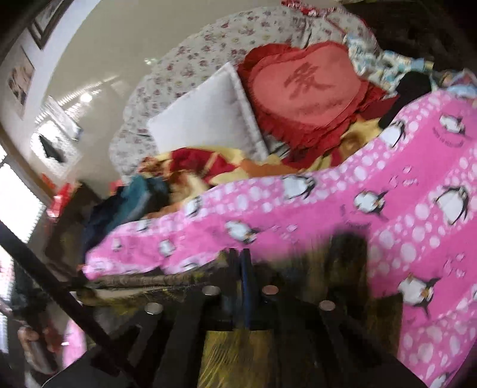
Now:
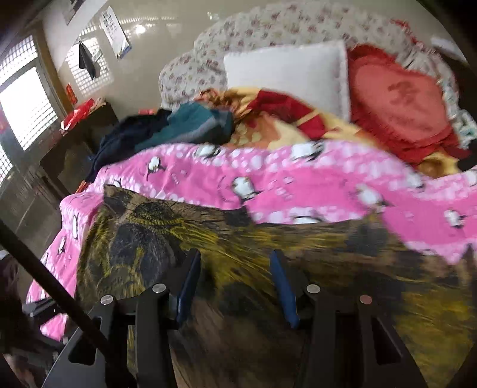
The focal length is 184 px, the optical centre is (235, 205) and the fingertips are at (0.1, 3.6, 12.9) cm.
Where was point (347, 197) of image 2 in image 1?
[221, 237]
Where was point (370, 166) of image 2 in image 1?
[237, 201]
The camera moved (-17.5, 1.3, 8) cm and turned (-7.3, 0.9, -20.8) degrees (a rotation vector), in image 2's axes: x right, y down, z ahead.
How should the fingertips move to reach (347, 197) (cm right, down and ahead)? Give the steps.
Same point in image 1: (221, 237)
Lens distortion: too large to triangulate
Depth ≈ 19.0 cm
Right of the camera ≈ 13.5 cm
Down from the camera ≈ -1.0 cm
From the fingertips = (right, down, depth) - fingertips = (13.5, -1.0, 19.0) - (0.1, 3.6, 12.9) = (13.4, -4.6, 6.1) cm
Between the fingers? no
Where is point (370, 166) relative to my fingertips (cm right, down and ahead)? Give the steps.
Same point in image 1: (237, 201)
Lens distortion: too large to triangulate
Depth ≈ 19.5 cm
Right of the camera ≈ 18.4 cm
Down from the camera ≈ -5.3 cm
From the fingertips = (right, down, depth) - fingertips = (18.4, -5.3, 19.5) - (0.1, 3.6, 12.9) = (18.3, -8.9, 6.6) cm
Between the fingers? no
